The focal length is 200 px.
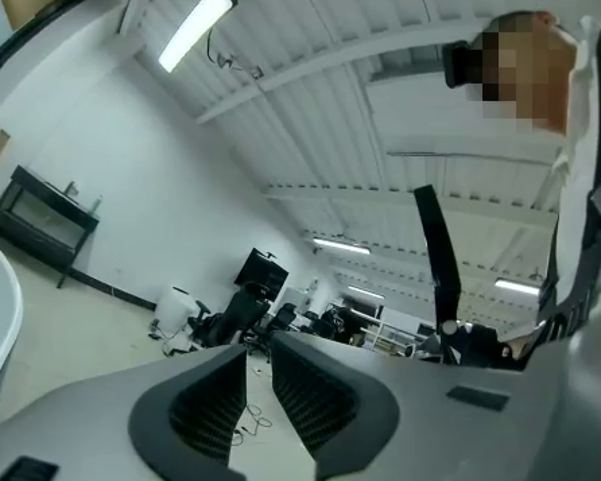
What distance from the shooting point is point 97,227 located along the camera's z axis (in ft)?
5.422

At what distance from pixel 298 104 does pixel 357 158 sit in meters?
0.904

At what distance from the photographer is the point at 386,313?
532.0 centimetres

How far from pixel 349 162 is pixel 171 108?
2446mm

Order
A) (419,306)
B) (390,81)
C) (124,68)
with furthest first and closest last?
(419,306)
(124,68)
(390,81)

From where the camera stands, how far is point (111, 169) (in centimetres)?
165.8

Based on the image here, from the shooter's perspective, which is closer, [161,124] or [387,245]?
[161,124]

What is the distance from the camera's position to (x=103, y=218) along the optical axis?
168.9cm

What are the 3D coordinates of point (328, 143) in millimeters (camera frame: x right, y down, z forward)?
(350, -1126, 2277)

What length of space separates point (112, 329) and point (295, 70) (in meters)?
2.899

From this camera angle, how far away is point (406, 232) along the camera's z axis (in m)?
3.239

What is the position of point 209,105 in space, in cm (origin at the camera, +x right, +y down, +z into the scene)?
(-117.2, -186.7, 228.2)

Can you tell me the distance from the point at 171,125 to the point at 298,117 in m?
1.684

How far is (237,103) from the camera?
75.97 inches

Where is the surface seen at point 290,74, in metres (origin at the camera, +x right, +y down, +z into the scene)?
(-0.029, -1.428, 1.475)

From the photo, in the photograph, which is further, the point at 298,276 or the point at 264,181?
the point at 298,276

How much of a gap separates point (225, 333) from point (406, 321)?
4.887 meters

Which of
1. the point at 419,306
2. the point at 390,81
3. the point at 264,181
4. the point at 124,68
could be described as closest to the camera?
the point at 390,81

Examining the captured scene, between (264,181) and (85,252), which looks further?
(264,181)

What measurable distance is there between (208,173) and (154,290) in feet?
6.274

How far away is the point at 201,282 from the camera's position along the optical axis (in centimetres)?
298.3

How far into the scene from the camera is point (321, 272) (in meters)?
5.958

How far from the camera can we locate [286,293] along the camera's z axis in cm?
433.8
